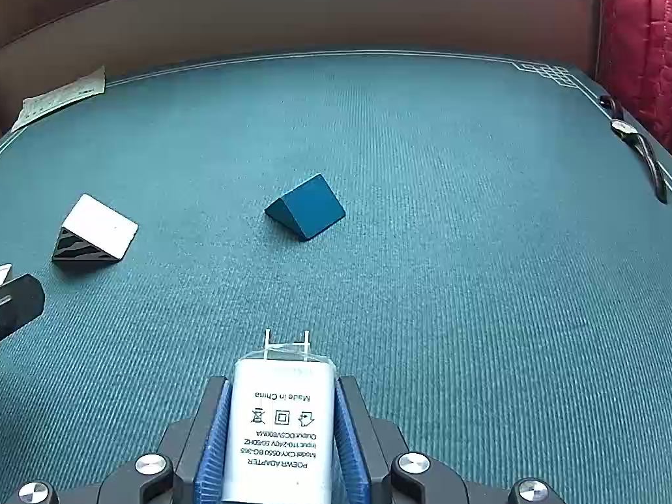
the white power adapter near (279, 441) camera distance: 98 mm
distance the blue triangular block near (307, 207) to the white power adapter near (279, 441): 140 mm
gripper opening for the blue triangular block near (307, 207): 34 mm
the blue triangular block near (307, 207) depth (from camera): 211 mm
